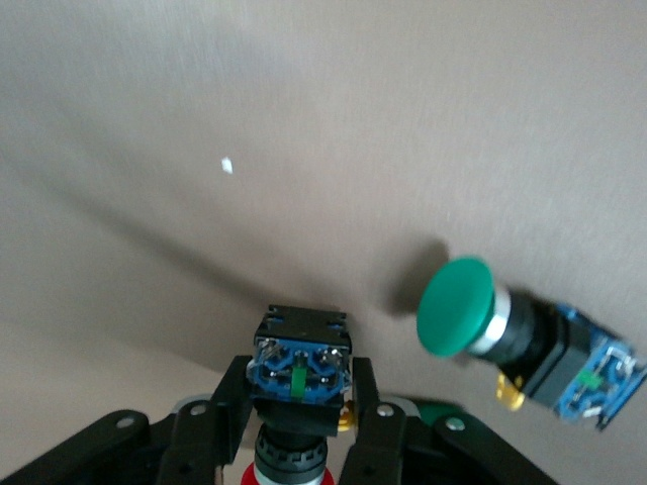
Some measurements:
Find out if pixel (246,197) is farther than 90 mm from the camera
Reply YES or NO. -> YES
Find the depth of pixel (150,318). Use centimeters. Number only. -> 16.5
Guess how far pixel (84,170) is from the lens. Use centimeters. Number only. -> 14.9
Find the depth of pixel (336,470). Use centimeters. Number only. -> 18.7
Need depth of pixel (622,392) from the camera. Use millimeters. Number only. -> 145
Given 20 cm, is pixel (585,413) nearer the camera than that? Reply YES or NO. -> YES
